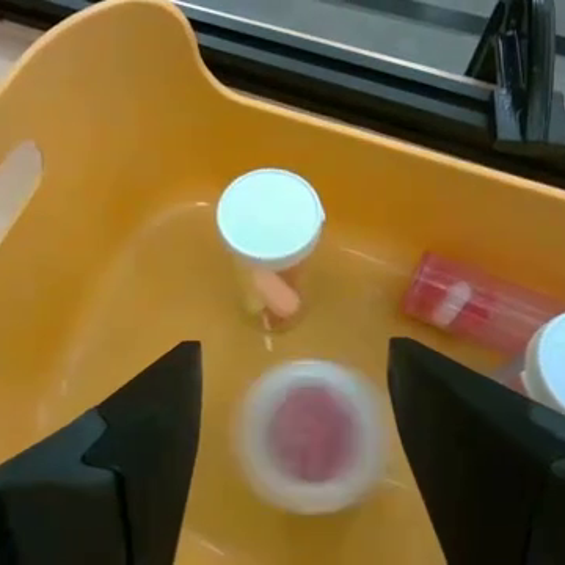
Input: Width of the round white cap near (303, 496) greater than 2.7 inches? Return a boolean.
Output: false
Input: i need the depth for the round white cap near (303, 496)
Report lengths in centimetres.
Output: 14.8 centimetres.
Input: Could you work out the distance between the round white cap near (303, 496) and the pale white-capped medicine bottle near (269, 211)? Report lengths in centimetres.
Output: Around 8.3 centimetres.
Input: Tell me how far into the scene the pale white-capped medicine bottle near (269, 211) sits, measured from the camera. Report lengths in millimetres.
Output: 127 millimetres or so.
